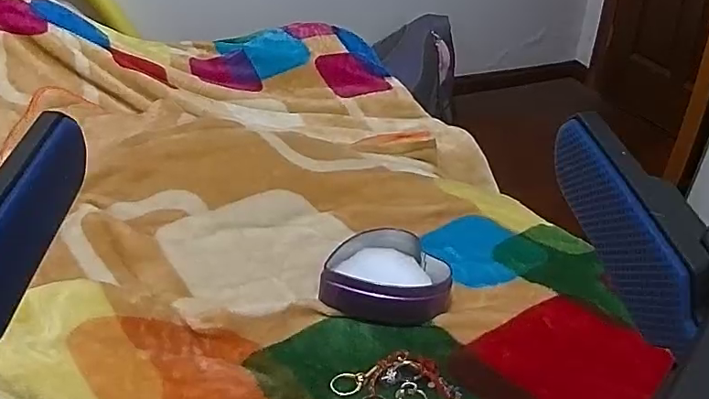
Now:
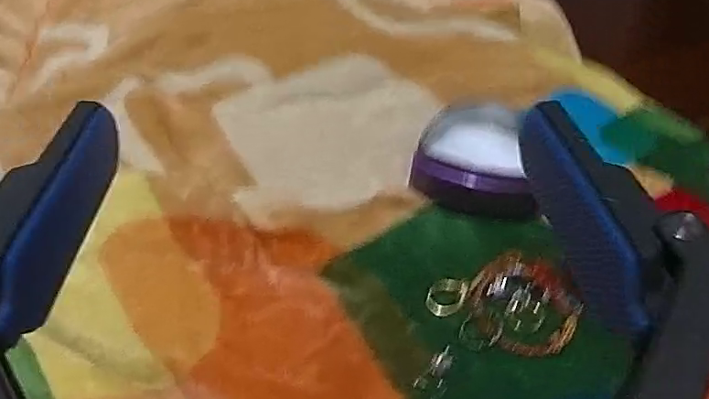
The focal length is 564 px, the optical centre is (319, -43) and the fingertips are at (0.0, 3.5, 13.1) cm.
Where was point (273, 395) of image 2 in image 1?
out of view
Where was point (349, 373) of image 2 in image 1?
out of view
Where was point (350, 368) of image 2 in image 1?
out of view
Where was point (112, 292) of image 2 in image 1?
[78, 371]
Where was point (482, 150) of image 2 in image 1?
[384, 269]
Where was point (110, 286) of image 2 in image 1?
[76, 367]
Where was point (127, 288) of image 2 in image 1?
[90, 369]
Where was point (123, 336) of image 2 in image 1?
out of view
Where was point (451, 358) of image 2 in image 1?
out of view
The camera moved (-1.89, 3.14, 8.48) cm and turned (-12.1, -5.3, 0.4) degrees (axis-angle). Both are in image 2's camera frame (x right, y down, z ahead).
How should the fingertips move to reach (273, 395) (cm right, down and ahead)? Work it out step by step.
Same point in image 1: out of view, so can't triangulate
Estimated depth ≈ 18.4 cm
Right of the camera ≈ -2.0 cm
Down from the camera ≈ 18.5 cm
Offset = (right, down, depth) − fingertips = (-2.0, 18.5, 18.4) − (0.0, 3.5, 13.1) = (-2.0, 15.0, 5.3) cm
Between the fingers? no
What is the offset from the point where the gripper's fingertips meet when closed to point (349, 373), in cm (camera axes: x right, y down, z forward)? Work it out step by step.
Same point in image 1: out of view, so can't triangulate
Estimated depth ≈ 20.2 cm
Right of the camera ≈ 1.4 cm
Down from the camera ≈ 18.7 cm
Offset = (right, down, depth) − fingertips = (1.4, 18.7, 20.2) − (0.0, 3.5, 13.1) = (1.4, 15.2, 7.1) cm
Between the fingers? no
